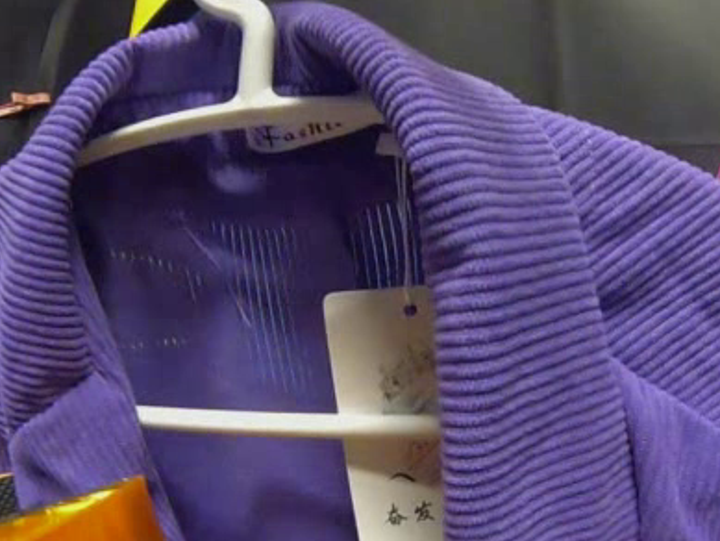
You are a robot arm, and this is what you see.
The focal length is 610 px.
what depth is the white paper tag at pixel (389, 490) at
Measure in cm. Approximately 14.8 cm
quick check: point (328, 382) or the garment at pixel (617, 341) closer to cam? The garment at pixel (617, 341)
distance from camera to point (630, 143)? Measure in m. Approximately 0.131 m
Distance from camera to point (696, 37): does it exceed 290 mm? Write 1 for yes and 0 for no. 1
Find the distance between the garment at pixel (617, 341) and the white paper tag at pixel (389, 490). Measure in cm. Approximately 7.5 cm
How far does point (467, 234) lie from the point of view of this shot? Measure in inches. Approximately 4.5 in
